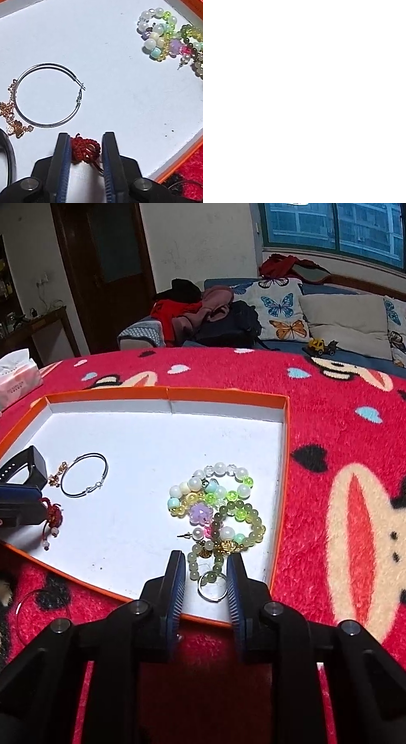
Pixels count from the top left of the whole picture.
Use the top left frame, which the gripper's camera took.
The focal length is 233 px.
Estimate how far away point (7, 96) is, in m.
0.163
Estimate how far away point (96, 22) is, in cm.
21.0
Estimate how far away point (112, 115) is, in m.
0.163
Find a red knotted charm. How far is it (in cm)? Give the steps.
Location: (85, 149)
Endpoints: (84, 162), (92, 139)
Apparent size = sqrt((92 - 84)^2 + (162 - 139)^2) = 24 px
Physical size ≈ 1.6 cm
Distance = focal length * physical size / apparent size = 233 * 1.6 / 24 = 15.5 cm
